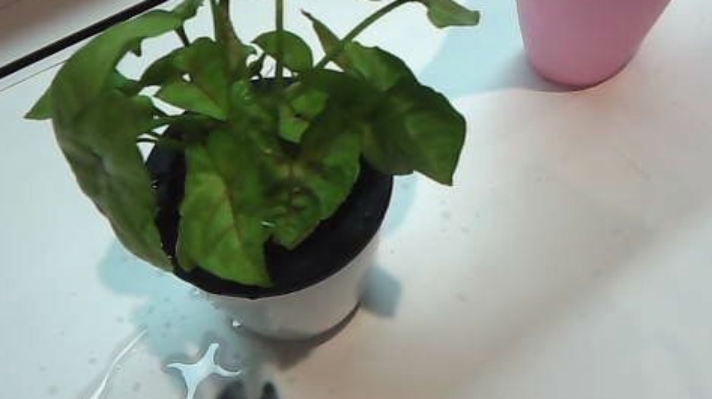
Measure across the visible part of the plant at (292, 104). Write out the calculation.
Real size ≈ 17.0 cm
Edge pixels: (38, 101), (453, 107)
Size in the image = sqrt((453 - 38)^2 + (107 - 101)^2) = 415 px
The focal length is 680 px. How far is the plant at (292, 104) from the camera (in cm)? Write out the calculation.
Distance = focal length * real size / size in the image = 680 * 17.0 / 415 = 27.9 cm
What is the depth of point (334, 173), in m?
0.266
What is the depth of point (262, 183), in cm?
26.4
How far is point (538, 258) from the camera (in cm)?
44.7
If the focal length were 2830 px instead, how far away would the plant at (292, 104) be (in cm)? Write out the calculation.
Distance = focal length * real size / size in the image = 2830 * 17.0 / 415 = 115.9 cm
